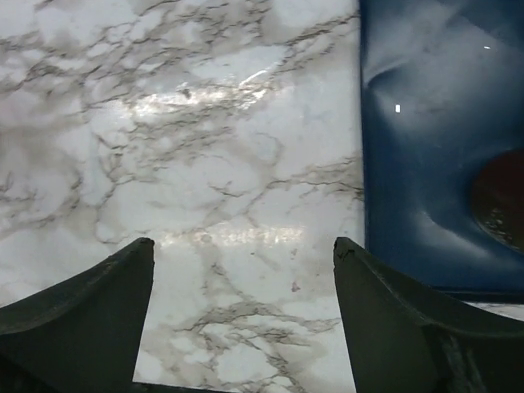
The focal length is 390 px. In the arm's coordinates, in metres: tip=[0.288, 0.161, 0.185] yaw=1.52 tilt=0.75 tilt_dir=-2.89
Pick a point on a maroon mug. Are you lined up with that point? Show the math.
Maroon mug: at (523, 193)
Spot straight below the gripper: (307, 187)
Gap right in the picture ≈ 0.133 m
Gap up in the picture ≈ 0.007 m
Picture right, in the arm's axes = (cos(yaw), sin(yaw)) = (cos(1.52), sin(1.52)) = (0.051, 0.999)
Picture up, in the arm's axes = (-sin(yaw), cos(yaw)) = (-0.999, 0.051)
Move = gap right × picture right + gap up × picture up = 0.133 × (0.051, 0.999) + 0.007 × (-0.999, 0.051) = (0.000, 0.133) m
Goal = tip + move = (0.288, 0.161) + (0.000, 0.133) = (0.288, 0.294) m
Distance to move = √(0.000² + 0.133²) = 0.133 m
Lined up (within 0.02 m)? 0.133 ≥ 0.02, so no
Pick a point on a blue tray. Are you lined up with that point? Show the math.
Blue tray: at (463, 56)
Spot straight below the gripper: (307, 187)
Gap right in the picture ≈ 0.105 m
Gap up in the picture ≈ 0.092 m
Picture right, in the arm's axes = (cos(yaw), sin(yaw)) = (cos(1.52), sin(1.52)) = (0.051, 0.999)
Picture up, in the arm's axes = (-sin(yaw), cos(yaw)) = (-0.999, 0.051)
Move = gap right × picture right + gap up × picture up = 0.105 × (0.051, 0.999) + 0.092 × (-0.999, 0.051) = (-0.087, 0.110) m
Goal = tip + move = (0.288, 0.161) + (-0.087, 0.110) = (0.201, 0.271) m
Distance to move = √((-0.087)² + 0.110²) = 0.140 m
Lined up (within 0.02 m)? 0.140 ≥ 0.02, so no
